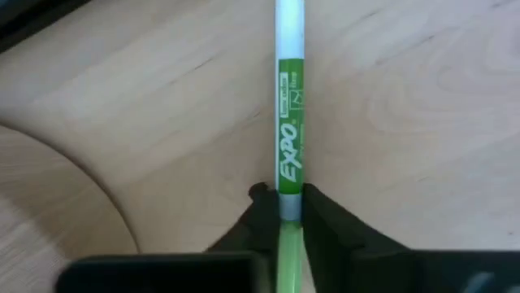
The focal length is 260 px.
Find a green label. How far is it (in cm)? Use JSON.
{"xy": [289, 129], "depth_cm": 9.1}
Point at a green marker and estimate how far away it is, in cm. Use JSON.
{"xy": [291, 28], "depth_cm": 8.5}
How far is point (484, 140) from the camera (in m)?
0.097
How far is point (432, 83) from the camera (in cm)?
9.1
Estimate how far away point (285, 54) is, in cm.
8.7
